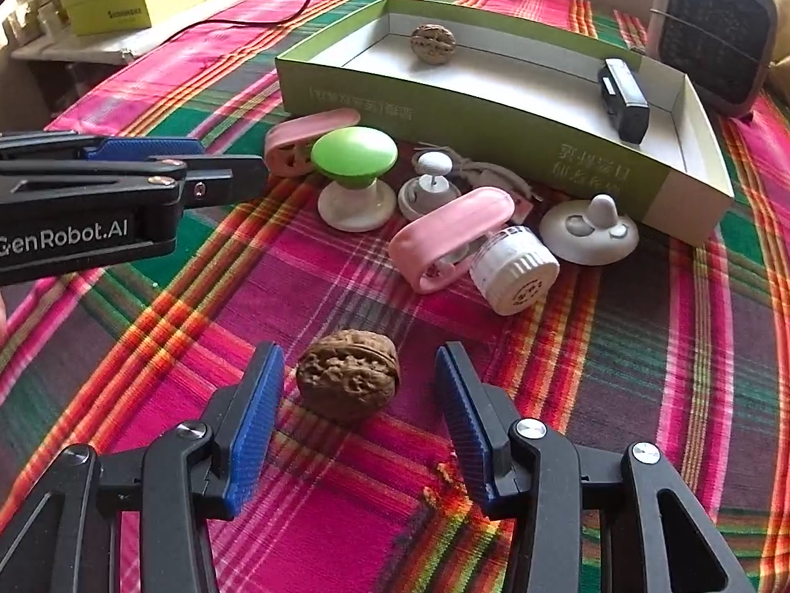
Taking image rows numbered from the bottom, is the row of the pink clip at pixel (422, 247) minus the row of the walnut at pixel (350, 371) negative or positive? Positive.
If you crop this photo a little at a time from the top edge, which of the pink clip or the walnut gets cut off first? The pink clip.
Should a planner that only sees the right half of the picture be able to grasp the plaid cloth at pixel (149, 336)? No.
